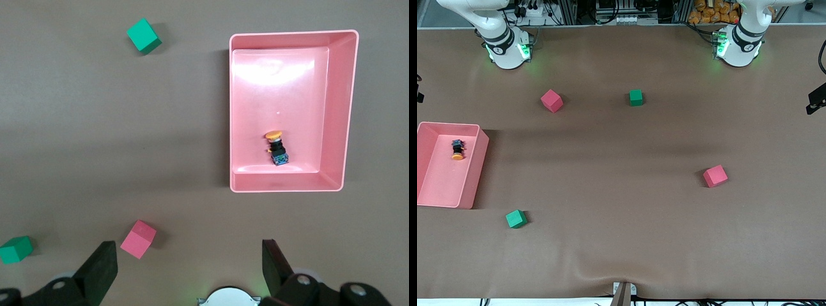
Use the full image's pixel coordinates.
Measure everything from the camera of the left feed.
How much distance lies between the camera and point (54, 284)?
0.102m

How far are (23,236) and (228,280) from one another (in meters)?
0.609

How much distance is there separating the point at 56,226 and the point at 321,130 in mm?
757

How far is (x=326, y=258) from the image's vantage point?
67.9 centimetres

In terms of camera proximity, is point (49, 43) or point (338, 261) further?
point (338, 261)

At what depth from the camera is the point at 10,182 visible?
668 millimetres

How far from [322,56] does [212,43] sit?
0.250m

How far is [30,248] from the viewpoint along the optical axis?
70.6cm

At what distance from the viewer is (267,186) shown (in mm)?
562

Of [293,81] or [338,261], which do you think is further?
[338,261]

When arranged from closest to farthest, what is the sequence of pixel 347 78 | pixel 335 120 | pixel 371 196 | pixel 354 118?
pixel 347 78 → pixel 335 120 → pixel 354 118 → pixel 371 196

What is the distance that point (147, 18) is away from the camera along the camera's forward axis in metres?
0.552

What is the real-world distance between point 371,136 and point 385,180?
124 millimetres

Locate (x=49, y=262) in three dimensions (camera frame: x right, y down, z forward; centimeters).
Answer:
(-46.6, 32.2, 72.6)

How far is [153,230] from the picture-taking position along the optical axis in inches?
26.54

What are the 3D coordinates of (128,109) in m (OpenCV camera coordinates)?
(-0.190, -0.108, 0.605)

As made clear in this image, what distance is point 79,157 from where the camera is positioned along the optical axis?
0.642 m
